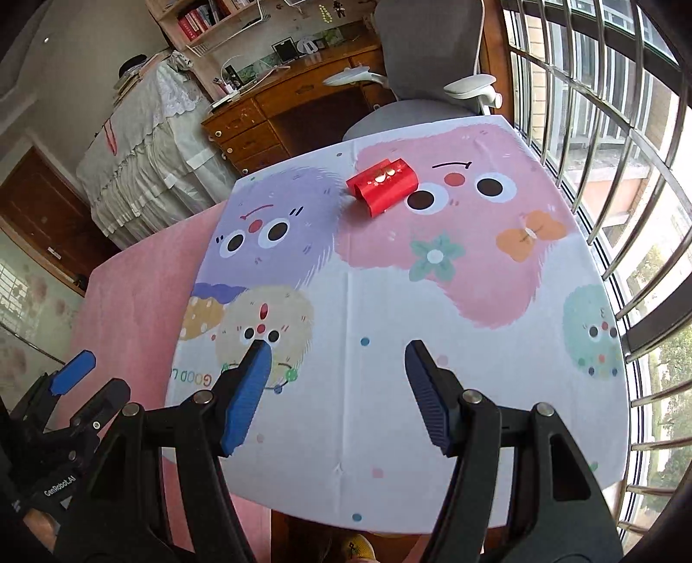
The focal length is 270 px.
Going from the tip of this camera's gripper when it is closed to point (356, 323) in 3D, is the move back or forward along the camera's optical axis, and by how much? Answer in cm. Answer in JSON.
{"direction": "forward", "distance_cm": 18.8}

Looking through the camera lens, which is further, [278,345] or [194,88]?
[194,88]

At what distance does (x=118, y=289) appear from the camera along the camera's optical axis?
1.00m

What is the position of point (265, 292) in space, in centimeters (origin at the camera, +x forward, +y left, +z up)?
(40.0, 11.2, -3.2)

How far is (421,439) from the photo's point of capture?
0.727 ft

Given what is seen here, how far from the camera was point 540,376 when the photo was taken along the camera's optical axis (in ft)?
0.66

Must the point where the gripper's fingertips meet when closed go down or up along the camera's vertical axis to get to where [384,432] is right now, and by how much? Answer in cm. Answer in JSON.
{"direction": "down", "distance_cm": 13.2}

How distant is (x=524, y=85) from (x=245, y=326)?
1.11 meters

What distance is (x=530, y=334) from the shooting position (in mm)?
227

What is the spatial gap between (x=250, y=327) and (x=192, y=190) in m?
1.44

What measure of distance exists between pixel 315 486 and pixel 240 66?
1.92m

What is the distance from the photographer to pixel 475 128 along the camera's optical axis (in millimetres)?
424

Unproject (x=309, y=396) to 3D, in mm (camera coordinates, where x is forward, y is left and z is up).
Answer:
(291, 34, -148)

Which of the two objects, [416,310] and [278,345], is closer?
[416,310]

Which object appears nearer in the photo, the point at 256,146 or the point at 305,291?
the point at 305,291

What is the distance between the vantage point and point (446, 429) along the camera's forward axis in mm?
64

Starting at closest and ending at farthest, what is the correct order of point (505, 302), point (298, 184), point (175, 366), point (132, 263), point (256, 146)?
1. point (505, 302)
2. point (175, 366)
3. point (298, 184)
4. point (132, 263)
5. point (256, 146)

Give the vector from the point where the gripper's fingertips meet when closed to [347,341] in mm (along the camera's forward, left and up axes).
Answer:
(180, -11, -47)

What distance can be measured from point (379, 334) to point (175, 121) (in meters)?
1.56

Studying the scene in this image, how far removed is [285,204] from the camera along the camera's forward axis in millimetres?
497

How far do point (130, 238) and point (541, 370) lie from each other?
8.642 ft

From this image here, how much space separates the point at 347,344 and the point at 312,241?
0.597 feet

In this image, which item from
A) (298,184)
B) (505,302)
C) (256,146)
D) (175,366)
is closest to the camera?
(505,302)

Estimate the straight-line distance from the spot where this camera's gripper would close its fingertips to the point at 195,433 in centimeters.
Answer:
8.4

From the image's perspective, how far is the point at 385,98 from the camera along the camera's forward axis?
40.06 inches

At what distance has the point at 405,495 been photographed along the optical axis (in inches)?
7.58

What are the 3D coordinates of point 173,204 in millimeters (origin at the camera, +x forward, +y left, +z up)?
(1514, 1118, 456)
